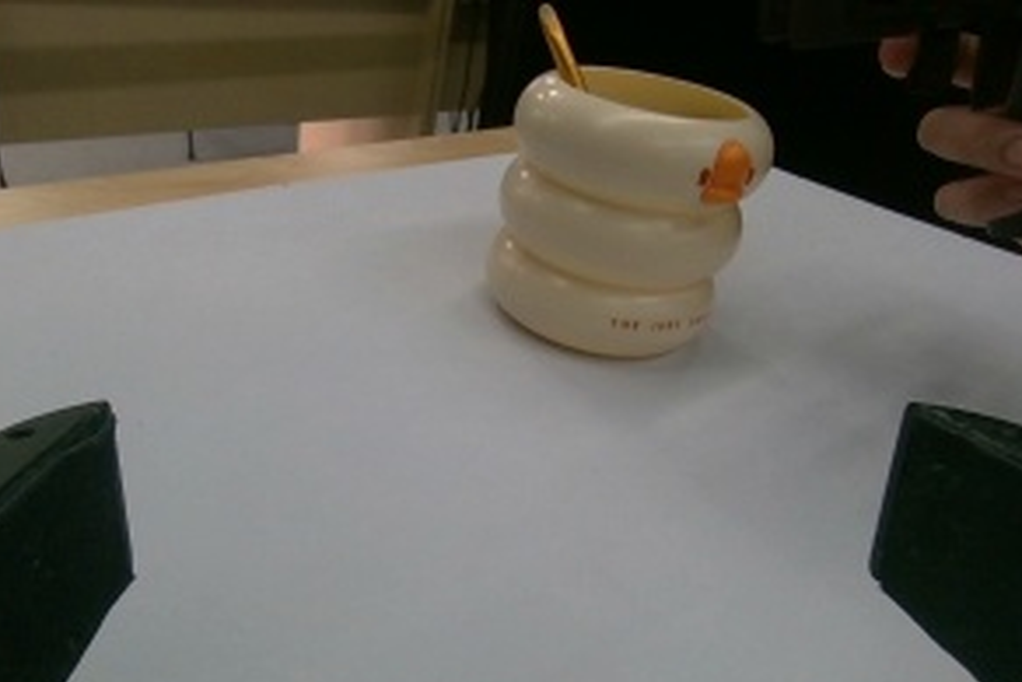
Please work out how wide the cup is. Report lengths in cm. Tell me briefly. About 9.7 cm, judging by the image.
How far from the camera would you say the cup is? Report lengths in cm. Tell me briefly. Looks like 27.3 cm.
